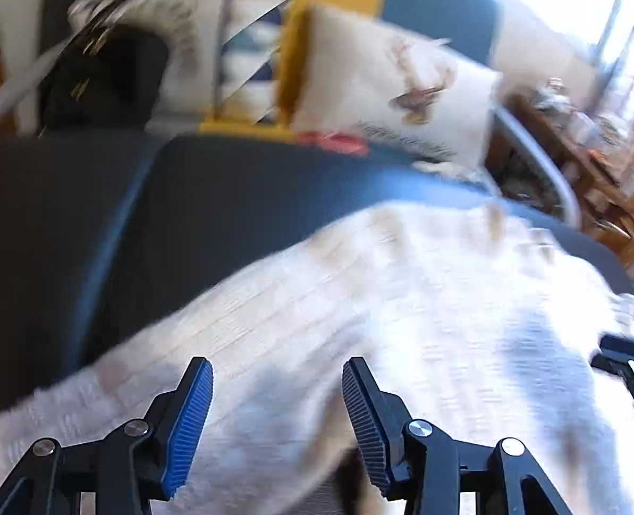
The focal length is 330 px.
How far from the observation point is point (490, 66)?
2.365ft

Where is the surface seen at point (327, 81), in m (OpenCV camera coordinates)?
(0.032, -0.367, 0.612)

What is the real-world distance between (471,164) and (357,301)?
0.733 metres

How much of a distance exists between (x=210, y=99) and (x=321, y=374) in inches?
23.92

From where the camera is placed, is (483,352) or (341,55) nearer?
(483,352)

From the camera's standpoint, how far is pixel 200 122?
0.624 m

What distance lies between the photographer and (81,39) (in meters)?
0.400

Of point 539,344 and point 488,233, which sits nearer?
point 539,344

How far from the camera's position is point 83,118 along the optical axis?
0.436m

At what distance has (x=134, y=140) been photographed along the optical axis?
271mm

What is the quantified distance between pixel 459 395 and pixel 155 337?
18.3cm

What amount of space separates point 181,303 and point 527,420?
0.844ft

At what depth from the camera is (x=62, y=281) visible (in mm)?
166

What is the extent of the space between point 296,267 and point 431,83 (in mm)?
640

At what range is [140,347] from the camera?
5.65 inches

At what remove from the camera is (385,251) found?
23.9 centimetres

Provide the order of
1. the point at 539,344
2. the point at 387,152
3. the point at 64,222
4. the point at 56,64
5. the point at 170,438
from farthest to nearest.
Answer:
1. the point at 387,152
2. the point at 56,64
3. the point at 539,344
4. the point at 64,222
5. the point at 170,438

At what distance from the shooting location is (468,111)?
0.678 m

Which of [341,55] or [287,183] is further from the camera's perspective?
[341,55]

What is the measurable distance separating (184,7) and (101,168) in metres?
0.467

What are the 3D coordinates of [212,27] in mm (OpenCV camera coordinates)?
(-180, -446, 489)

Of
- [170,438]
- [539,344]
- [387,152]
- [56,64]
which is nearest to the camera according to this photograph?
[170,438]

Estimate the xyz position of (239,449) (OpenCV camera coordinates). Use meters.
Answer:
(-0.034, 0.089, 0.130)
